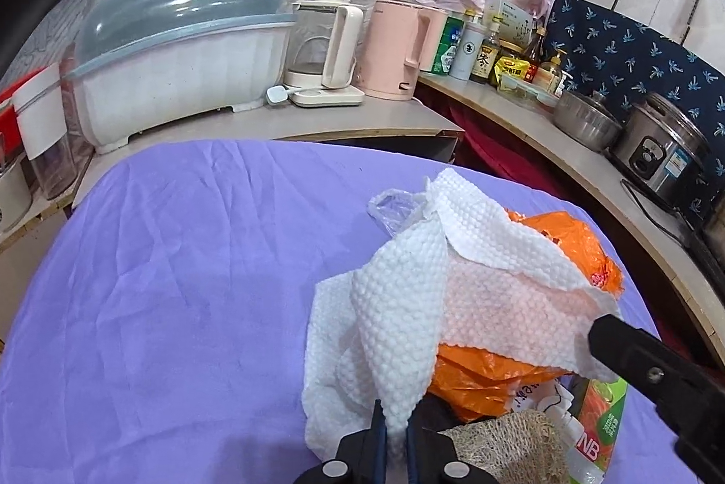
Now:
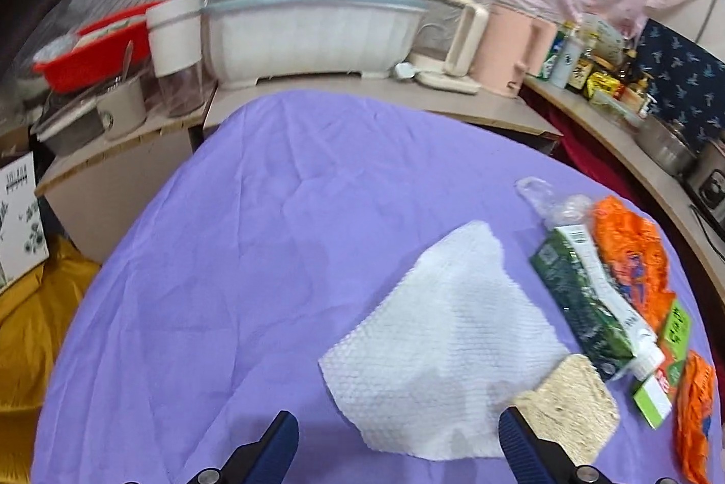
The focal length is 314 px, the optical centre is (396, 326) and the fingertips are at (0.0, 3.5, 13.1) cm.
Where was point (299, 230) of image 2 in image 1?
[108, 344]
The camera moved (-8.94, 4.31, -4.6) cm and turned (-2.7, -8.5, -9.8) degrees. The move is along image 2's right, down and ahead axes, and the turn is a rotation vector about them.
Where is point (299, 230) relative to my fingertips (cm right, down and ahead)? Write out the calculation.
In image 1: (108, 344)
Lens distortion: too large to triangulate
Estimated depth ~ 20.4 cm
Right of the camera ~ -6.8 cm
Down from the camera ~ -6.7 cm
From the fingertips = (right, down, depth) - fingertips = (-6.8, -6.7, 20.4) - (0.0, 3.5, 13.1) = (-6.8, -10.2, 7.3) cm
Between the fingers? no
